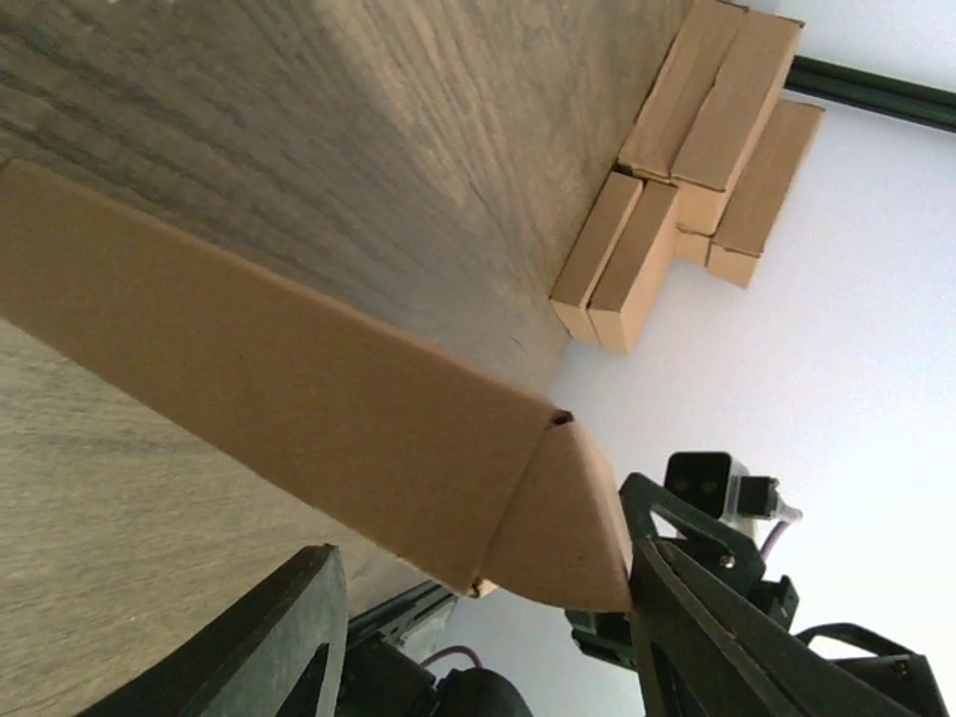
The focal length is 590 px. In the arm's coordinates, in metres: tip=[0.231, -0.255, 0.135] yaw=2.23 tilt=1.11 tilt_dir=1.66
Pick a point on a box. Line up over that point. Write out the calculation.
Box: pixel (472, 478)
Going straight down, the gripper lands at: (1, 288)
Error right in the picture ≈ 0.008 m
Error up in the picture ≈ 0.017 m (measured parallel to the ground, though from here the point appears below the landing spot)
Picture right, in the arm's axes = (cos(yaw), sin(yaw)) = (cos(2.23), sin(2.23)) = (-0.612, 0.790)
Picture up, in the arm's axes = (-sin(yaw), cos(yaw)) = (-0.790, -0.612)
Move = error right * picture right + error up * picture up = 0.008 * (-0.612, 0.790) + 0.017 * (-0.790, -0.612) = (-0.018, -0.004) m
New position = tip + move = (0.231, -0.255) + (-0.018, -0.004) = (0.213, -0.259) m
Distance to move = sqrt((-0.018)^2 + (-0.004)^2) = 0.018 m
Lined up before the move (within 0.02 m)? 0.018 < 0.02, so yes
